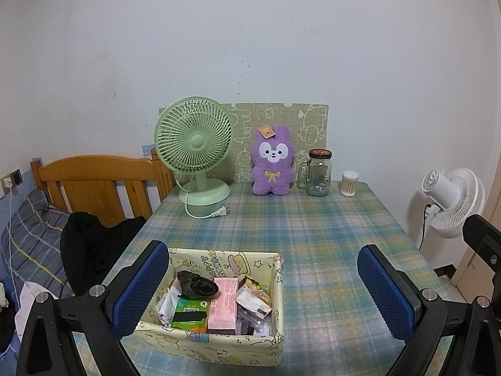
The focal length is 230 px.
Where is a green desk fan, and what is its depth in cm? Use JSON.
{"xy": [194, 130], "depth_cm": 56.3}
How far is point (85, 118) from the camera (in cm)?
73.8
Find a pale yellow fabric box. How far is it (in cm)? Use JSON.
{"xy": [262, 267], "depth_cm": 34.3}
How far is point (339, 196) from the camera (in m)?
0.717
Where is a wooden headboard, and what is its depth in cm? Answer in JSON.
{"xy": [87, 178], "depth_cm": 81.6}
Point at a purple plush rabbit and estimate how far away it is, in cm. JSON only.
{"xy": [272, 173], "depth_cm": 71.0}
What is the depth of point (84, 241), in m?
0.662
